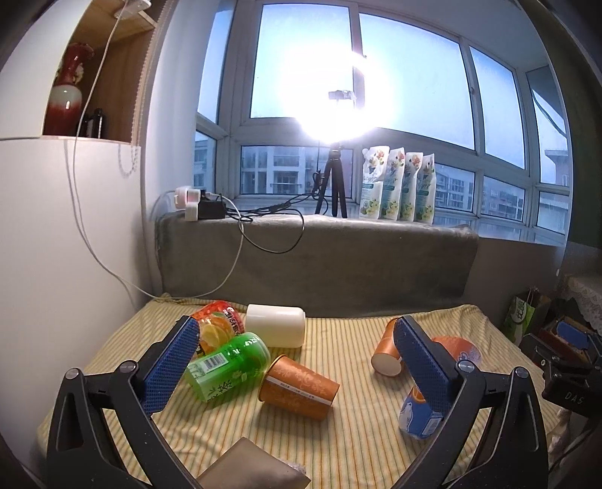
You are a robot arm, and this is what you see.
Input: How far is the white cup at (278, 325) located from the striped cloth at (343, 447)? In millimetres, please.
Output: As the crow flies, the white cup at (278, 325) to the striped cloth at (343, 447) is 212 millimetres.
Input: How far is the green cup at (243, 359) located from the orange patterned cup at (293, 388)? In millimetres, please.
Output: As the crow flies, the green cup at (243, 359) to the orange patterned cup at (293, 388) is 82 millimetres.
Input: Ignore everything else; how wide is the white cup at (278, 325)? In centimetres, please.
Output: The physical width of the white cup at (278, 325) comes out to 9.5 centimetres.
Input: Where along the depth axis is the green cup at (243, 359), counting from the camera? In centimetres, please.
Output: The depth of the green cup at (243, 359) is 27.5 centimetres.
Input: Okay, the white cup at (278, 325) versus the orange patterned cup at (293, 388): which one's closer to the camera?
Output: When the white cup at (278, 325) and the orange patterned cup at (293, 388) are compared by distance to the camera, the closer is the orange patterned cup.
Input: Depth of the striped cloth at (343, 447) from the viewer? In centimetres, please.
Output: From the lens, the striped cloth at (343, 447) is about 18.7 centimetres away.
